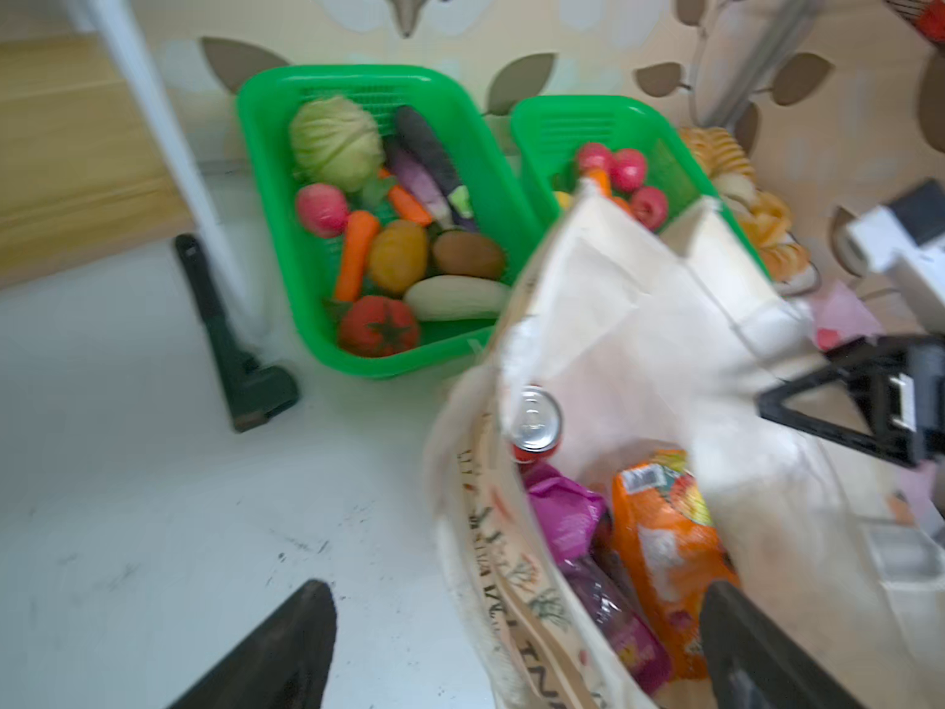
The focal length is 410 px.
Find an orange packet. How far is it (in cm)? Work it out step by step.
Position in the image: (666, 543)
Opposite edges: (632, 584), (722, 547)
Apparent span = √((722 - 632)² + (584 - 547)²) = 97 px
Physical span ≈ 7.6 cm
Depth = focal length × physical span / apparent span = 410 × 7.6 / 97 = 32.1 cm
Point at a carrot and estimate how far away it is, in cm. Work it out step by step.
Position in the image: (362, 227)
Opposite edges: (342, 301), (367, 211)
Apparent span = √((367 - 342)² + (301 - 211)²) = 93 px
Physical span ≈ 10.4 cm
Depth = focal length × physical span / apparent span = 410 × 10.4 / 93 = 45.8 cm
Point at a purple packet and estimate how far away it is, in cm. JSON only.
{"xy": [638, 648], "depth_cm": 27.9}
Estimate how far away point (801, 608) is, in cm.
27.2
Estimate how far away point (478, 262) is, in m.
0.47
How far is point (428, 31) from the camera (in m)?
0.49
